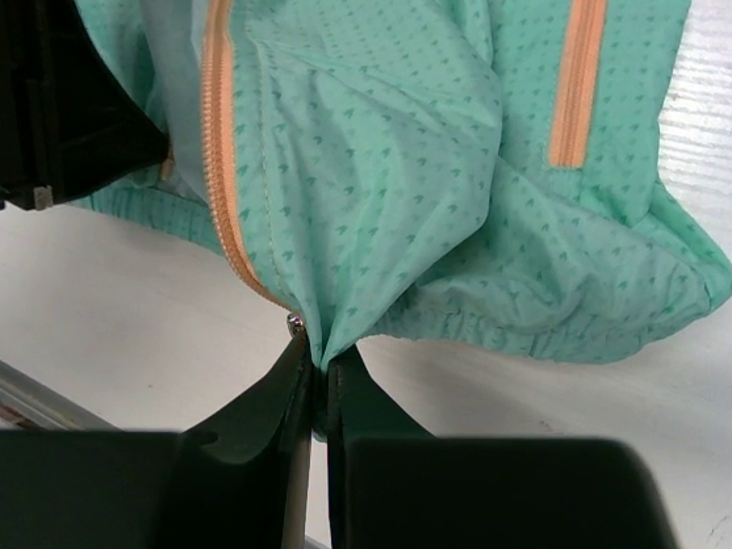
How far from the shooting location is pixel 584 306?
17.1 cm

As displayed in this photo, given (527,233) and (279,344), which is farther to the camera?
(279,344)

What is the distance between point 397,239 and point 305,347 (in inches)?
1.41

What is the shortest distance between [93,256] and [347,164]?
0.221m

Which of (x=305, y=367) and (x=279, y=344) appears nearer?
(x=305, y=367)

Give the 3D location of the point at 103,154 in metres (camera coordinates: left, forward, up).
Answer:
(0.117, 0.225, 0.054)

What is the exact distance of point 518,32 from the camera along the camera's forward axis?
19.9 centimetres

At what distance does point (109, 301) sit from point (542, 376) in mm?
238

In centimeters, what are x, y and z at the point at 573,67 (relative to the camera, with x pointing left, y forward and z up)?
(-7.6, 19.2, 7.6)

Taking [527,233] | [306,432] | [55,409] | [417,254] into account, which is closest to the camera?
[306,432]

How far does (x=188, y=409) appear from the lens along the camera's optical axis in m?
0.280

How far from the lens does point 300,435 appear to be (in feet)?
0.315

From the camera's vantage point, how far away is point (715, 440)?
190mm

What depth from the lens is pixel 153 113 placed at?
25.9 cm

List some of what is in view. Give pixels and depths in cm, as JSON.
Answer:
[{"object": "orange zipper", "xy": [218, 162], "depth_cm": 12.9}]

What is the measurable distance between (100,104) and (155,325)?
0.397 feet

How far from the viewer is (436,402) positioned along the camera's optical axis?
22.8cm

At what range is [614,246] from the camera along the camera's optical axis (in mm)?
168
